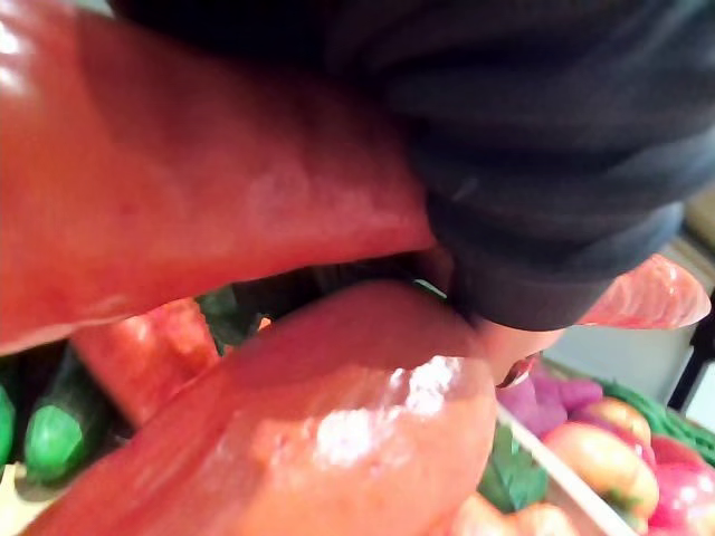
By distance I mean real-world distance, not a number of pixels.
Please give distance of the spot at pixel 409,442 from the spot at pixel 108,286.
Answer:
6.9 cm
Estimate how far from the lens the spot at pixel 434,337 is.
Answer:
8.5 cm
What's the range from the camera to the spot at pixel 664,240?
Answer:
7.4 cm
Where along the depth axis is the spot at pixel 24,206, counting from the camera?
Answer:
5.9 cm
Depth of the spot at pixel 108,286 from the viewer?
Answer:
6.5 cm
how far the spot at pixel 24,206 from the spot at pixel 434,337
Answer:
8.6 cm
